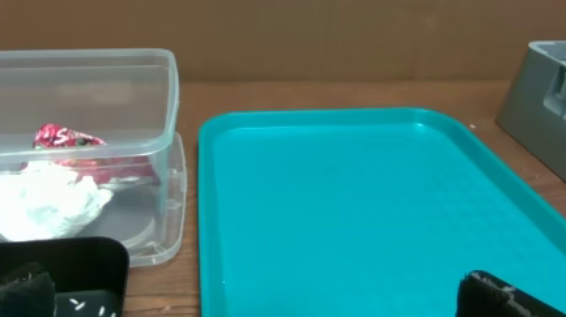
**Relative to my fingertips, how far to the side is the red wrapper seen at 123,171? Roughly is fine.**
Left: 9 cm.

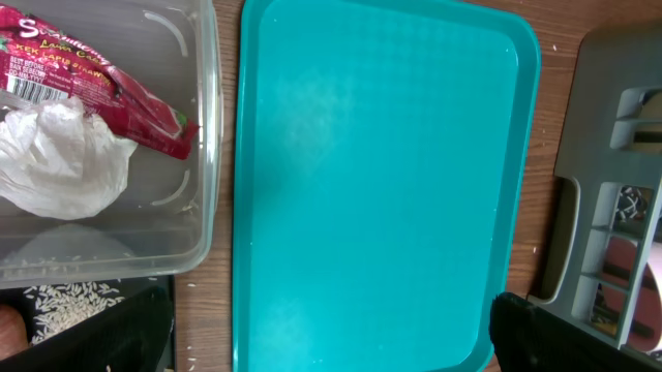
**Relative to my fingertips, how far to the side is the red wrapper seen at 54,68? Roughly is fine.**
Left: 19 cm.

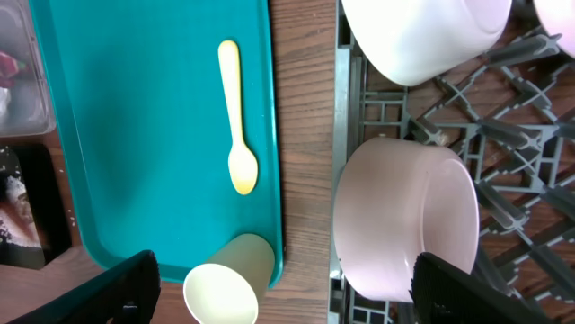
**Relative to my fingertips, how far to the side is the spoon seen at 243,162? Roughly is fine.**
Left: 5 cm.

